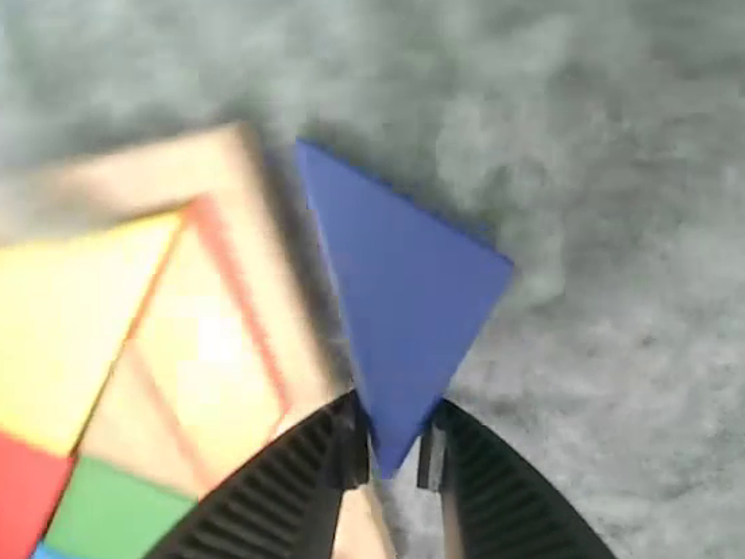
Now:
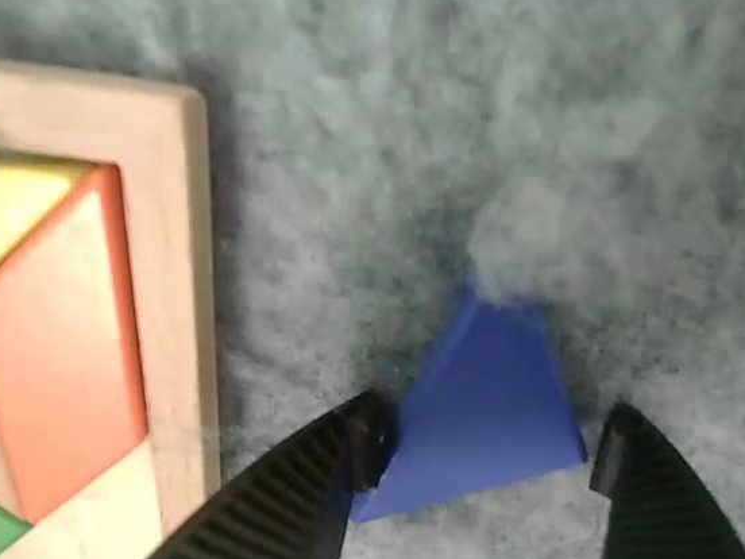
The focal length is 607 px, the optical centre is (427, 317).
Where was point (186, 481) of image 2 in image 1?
hidden
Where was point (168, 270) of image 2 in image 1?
[265, 265]
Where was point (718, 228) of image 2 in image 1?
[695, 83]
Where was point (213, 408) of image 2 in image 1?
[332, 378]
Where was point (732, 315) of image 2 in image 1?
[739, 155]
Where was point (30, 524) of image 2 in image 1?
hidden
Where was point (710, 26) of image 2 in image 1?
out of view
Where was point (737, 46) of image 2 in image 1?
out of view
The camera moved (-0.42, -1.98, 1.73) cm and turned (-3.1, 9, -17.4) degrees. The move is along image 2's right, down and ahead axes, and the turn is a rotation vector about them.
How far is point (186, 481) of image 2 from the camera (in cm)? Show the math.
Match in image 1: hidden, so can't triangulate
Estimated depth ≈ 10.9 cm
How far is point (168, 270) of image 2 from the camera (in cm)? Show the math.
Match in image 1: (265, 265)
Lens distortion: small
Without the rotation = (265, 265) rotated by (3.1, -9, 17.4) degrees = (187, 164)
Parallax in y = 164 − 270 = -106 px
Pixels from centre = 164 − 317 = -153 px
Depth = (focal length × move down − pixels from centre × move ahead) / parallax = (607 × (-1.98) − (-153) × 1.73) / (-106) = (-1201.86 − (-264.69)) / (-106) = -937.17 / (-106) = 8.8 cm
